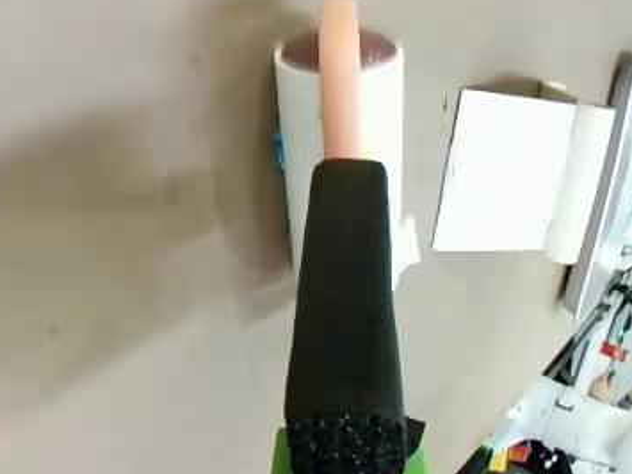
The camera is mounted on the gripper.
- camera range gap the roller at (340, 139) over the spot at (381, 392): 73 mm
